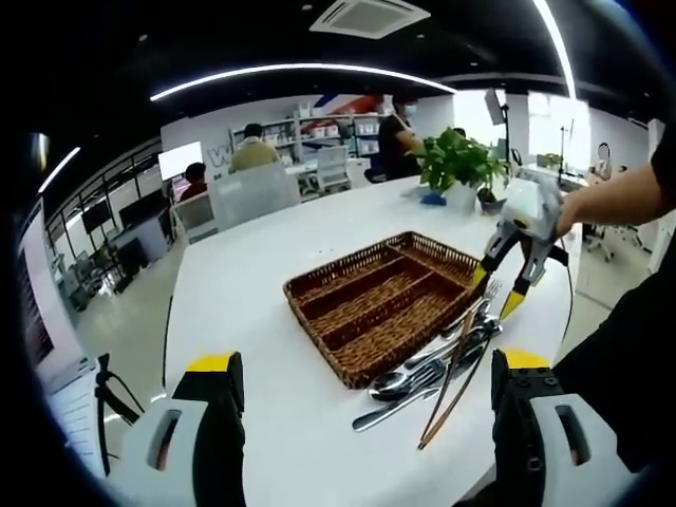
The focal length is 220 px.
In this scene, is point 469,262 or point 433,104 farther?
point 433,104

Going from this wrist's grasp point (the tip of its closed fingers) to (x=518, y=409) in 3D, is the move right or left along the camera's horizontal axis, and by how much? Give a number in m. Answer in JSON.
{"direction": "right", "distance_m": 0.059}

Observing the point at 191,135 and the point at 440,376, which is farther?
the point at 191,135

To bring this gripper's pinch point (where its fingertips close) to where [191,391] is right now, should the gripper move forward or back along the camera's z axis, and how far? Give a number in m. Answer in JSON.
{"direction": "back", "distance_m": 0.065}

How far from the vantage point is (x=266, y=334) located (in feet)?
1.21

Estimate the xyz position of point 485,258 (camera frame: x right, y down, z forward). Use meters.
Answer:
(0.193, -0.002, 0.302)

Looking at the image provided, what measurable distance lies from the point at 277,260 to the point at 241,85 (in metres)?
4.38

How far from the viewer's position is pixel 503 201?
0.69 m

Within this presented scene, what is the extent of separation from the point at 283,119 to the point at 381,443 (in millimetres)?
4881

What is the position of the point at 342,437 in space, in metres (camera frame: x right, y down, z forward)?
(-0.020, 0.219, 0.210)

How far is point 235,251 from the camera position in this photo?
69.4 cm

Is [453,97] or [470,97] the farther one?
[453,97]

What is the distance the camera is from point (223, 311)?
1.381 ft

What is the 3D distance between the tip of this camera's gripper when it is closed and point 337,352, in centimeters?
22.7

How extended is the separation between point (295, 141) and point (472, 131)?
3912 mm

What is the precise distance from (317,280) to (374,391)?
0.27 m

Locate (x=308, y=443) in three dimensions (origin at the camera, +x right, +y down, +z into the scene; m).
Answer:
(-0.062, 0.228, 0.202)

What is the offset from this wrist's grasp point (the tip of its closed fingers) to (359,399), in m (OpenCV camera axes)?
(0.004, 0.137, 0.133)

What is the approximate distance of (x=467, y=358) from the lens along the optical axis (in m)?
0.29

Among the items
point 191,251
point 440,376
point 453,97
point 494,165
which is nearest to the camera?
point 440,376

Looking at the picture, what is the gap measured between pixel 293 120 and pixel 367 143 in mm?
1769

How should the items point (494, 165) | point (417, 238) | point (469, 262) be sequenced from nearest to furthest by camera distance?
1. point (469, 262)
2. point (417, 238)
3. point (494, 165)

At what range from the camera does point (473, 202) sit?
81.0 cm

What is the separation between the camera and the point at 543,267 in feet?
0.76

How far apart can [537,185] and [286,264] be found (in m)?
0.58

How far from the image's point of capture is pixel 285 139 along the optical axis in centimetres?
383.2

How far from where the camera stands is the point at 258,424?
0.721 feet
